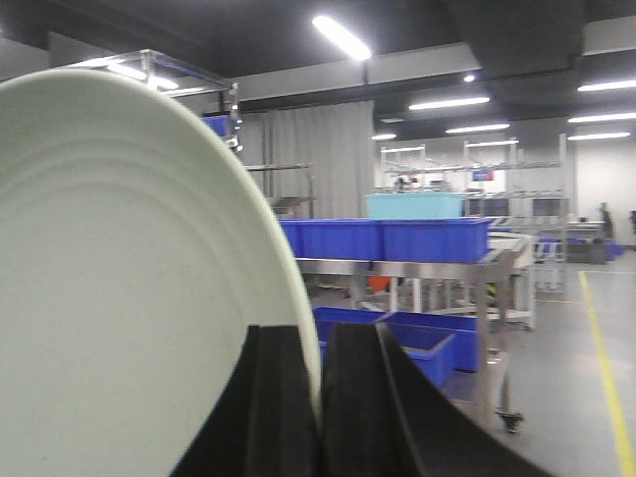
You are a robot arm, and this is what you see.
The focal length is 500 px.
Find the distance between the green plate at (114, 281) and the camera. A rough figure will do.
17cm

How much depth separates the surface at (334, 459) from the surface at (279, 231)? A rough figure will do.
5cm

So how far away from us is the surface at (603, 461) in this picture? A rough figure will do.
196cm

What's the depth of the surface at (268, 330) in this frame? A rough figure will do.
11cm

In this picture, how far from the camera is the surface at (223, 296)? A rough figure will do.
15cm

